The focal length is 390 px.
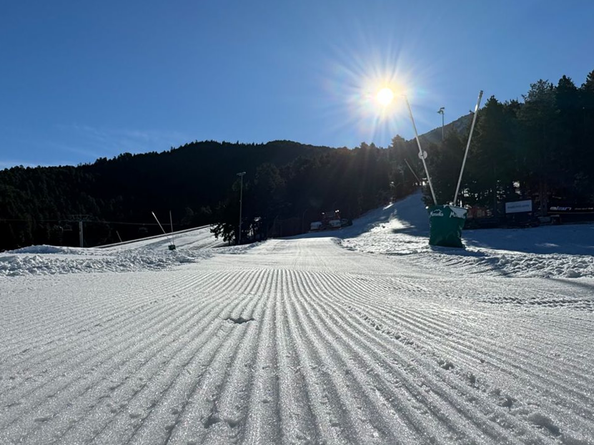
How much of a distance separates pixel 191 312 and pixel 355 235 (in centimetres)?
3662

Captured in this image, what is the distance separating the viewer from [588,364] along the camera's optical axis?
2.86 meters

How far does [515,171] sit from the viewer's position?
1296 inches

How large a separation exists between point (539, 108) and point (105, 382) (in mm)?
36519

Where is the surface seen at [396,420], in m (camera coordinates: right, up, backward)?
(0.54, -1.08, -2.10)

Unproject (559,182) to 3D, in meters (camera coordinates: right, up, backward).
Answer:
(21.75, 3.30, -32.02)

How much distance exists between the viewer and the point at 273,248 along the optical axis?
2828 centimetres

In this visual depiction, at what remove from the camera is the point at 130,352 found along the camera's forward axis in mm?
3283

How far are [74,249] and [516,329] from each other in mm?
21647

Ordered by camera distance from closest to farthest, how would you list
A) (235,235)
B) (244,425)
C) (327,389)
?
(244,425)
(327,389)
(235,235)

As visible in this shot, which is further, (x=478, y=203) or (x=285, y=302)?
(x=478, y=203)

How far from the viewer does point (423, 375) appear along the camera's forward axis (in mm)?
2701

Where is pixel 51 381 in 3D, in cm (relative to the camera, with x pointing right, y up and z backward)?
(-169, -110, -266)

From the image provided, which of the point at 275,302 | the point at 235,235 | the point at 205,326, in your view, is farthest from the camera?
the point at 235,235

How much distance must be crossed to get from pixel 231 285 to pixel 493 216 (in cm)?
3087

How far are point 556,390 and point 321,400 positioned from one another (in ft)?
4.85

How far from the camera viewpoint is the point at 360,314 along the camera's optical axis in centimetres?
496

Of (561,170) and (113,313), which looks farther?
(561,170)

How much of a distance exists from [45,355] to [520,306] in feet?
19.0

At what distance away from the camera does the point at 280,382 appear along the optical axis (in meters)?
2.64

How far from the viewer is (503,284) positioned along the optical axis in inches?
318

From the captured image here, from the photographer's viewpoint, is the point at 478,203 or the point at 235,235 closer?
the point at 478,203

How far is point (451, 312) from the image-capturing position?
5036 mm
